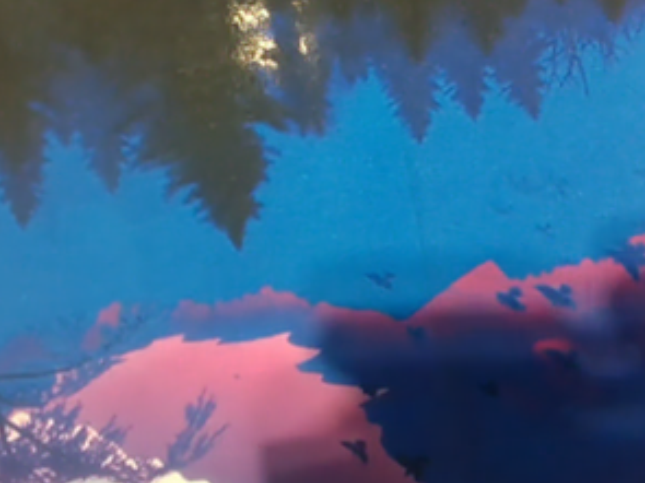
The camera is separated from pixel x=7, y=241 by 41.4 centimeters.
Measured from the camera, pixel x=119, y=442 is 42.3 centimeters away.
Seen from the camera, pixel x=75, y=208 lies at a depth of 41.4 centimeters.
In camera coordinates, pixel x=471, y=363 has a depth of 42.5 centimeters.
